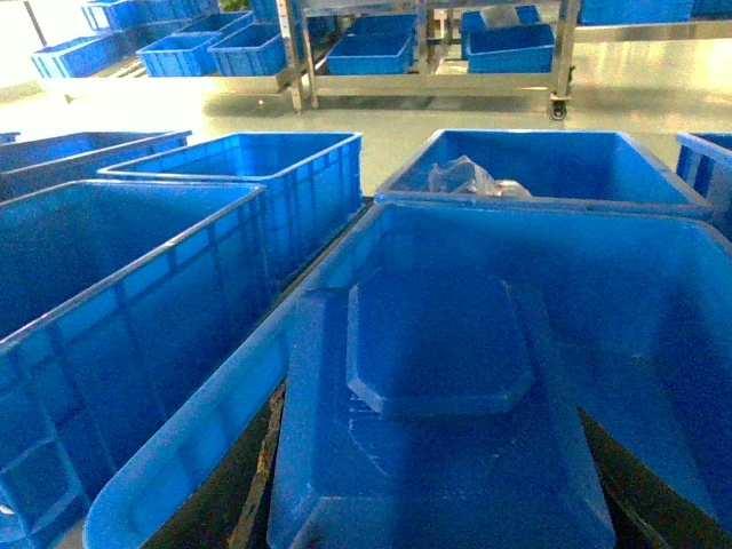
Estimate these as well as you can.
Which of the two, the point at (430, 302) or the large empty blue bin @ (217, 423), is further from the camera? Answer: I think the large empty blue bin @ (217, 423).
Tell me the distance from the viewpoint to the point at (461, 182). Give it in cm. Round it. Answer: The depth is 72 centimeters.
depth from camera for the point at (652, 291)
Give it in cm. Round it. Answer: 45 centimeters.
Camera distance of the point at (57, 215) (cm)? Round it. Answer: 63 centimeters, roughly.
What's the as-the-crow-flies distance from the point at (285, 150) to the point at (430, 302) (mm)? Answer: Approximately 1017 millimeters.
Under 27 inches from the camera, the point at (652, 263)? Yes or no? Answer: Yes
